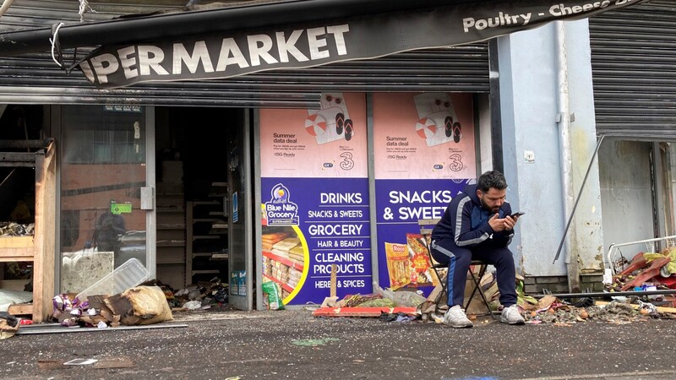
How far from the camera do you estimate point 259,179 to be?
7.34m

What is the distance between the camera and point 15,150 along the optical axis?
272 inches

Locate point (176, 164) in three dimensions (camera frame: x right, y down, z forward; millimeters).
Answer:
(-2641, -421, 10188)

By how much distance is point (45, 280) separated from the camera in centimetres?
611

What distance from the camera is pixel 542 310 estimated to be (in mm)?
5902

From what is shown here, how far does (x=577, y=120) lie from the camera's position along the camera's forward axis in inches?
276

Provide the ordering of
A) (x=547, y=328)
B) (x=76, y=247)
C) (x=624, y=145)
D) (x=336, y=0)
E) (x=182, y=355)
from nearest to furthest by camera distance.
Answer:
(x=336, y=0) → (x=182, y=355) → (x=547, y=328) → (x=76, y=247) → (x=624, y=145)

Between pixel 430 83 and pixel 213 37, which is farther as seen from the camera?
pixel 430 83

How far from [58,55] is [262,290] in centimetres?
441

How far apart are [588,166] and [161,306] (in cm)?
481

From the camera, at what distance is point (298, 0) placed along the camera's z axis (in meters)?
3.32

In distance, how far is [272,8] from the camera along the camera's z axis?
3.31m

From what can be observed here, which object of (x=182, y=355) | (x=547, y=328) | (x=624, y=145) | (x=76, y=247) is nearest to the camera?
(x=182, y=355)

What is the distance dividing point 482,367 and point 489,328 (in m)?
1.53

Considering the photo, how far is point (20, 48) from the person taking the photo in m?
3.29

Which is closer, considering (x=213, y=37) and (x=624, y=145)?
(x=213, y=37)

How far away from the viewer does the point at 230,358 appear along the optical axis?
409 centimetres

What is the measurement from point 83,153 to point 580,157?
560 cm

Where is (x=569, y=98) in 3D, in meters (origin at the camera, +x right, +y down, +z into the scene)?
(2.60, -1.03, 7.01)

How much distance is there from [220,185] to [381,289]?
2872 mm

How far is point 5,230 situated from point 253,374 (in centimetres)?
406

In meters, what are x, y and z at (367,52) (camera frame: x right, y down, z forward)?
(0.17, -0.77, 3.50)

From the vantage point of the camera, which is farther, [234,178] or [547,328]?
[234,178]
